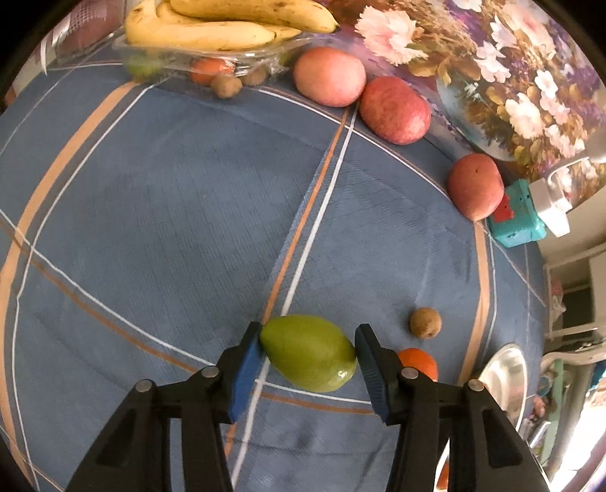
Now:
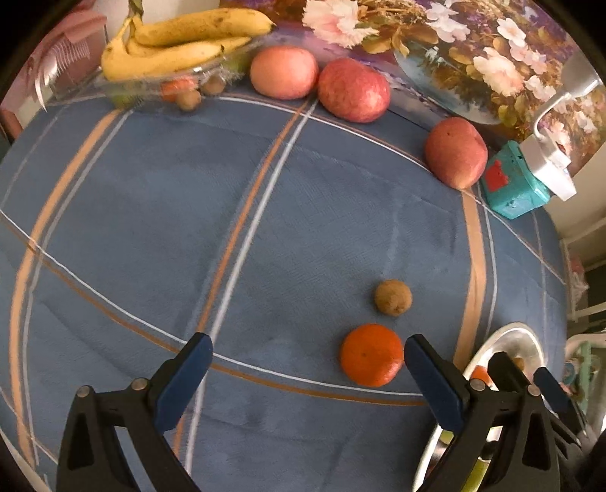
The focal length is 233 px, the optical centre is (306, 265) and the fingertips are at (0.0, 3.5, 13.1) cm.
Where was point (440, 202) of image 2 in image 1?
[460, 233]
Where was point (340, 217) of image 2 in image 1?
[386, 244]
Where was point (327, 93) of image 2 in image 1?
[374, 110]
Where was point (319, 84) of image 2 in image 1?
[365, 98]
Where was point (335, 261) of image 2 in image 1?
[381, 288]
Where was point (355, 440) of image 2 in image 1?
[384, 448]
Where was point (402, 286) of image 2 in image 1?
[436, 314]
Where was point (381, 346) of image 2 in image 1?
[422, 368]
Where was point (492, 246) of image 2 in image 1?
[494, 275]
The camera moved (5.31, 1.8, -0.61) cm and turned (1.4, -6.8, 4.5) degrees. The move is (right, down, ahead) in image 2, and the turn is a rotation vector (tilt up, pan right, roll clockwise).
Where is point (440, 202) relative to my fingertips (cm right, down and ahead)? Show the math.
Same point in image 1: (460, 233)
Lens distortion: too large to triangulate
Depth by eye ≈ 19.5 cm
Right of the camera ≈ 13.1 cm
Down from the camera ≈ -6.2 cm
From the fingertips = (right, down, depth) - fingertips = (13.1, -6.2, 19.5) - (0.0, 3.5, 13.1) = (13.1, -9.7, 6.4) cm
Would the fingertips close on that exact spot? no
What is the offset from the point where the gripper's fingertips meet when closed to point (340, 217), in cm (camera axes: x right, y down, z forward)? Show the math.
Same point in image 1: (386, 244)
Lens distortion: small
Without the rotation = (386, 244) rotated by (-1.4, 6.8, -4.5) degrees = (416, 241)
Parallax in x = 416 - 340 = 76 px
Pixels from centre = 416 - 306 = 110 px
Depth = (focal length · move right - pixels from centre · move ahead) / parallax = (233 · 5.31 - 110 · (-0.61)) / 76 = (1237.23 - (-67.1)) / 76 = 1304.33 / 76 = 17.2 cm
Right of the camera ≈ 2.6 cm
Down from the camera ≈ -3.7 cm
From the fingertips = (right, down, depth) - fingertips = (2.6, -3.7, 17.2) - (0.0, 3.5, 13.1) = (2.6, -7.2, 4.1) cm
Would the fingertips close on that exact spot? no
